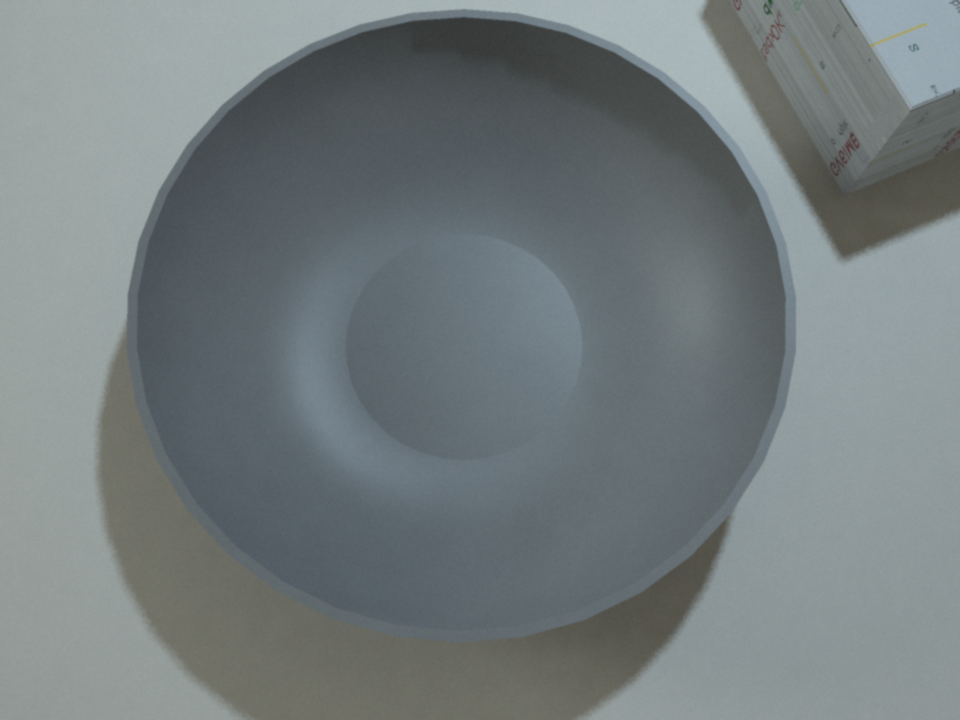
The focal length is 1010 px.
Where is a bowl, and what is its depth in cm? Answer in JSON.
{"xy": [461, 325], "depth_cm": 34.5}
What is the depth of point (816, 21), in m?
0.34
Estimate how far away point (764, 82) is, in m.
0.38
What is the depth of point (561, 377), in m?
0.34
